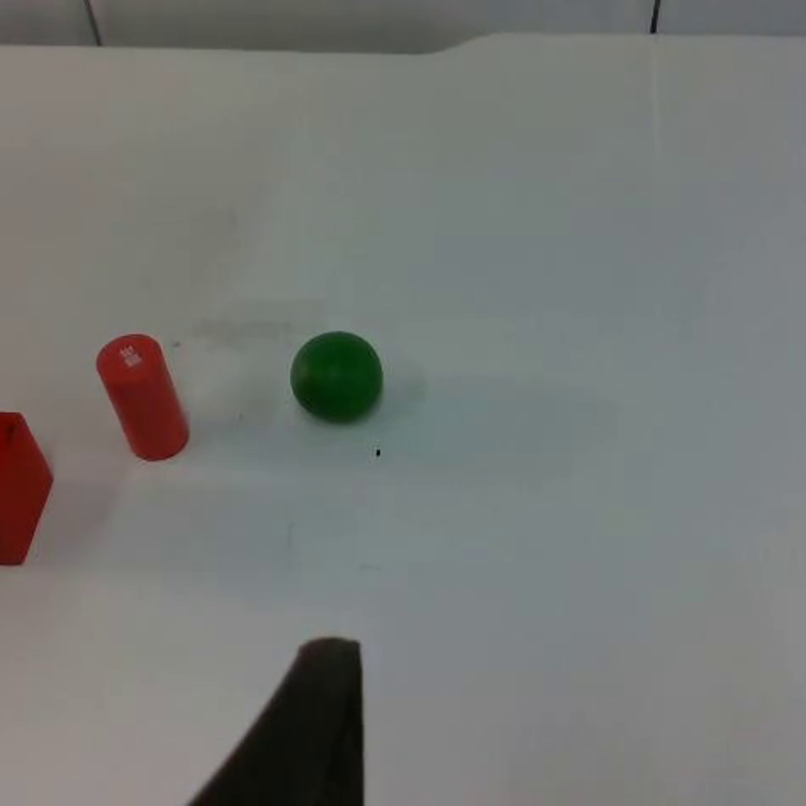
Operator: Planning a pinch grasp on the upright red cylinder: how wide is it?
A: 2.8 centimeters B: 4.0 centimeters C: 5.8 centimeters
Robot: A
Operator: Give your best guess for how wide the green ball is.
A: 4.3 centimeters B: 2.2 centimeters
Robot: A
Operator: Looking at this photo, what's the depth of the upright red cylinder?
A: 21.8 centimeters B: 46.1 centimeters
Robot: B
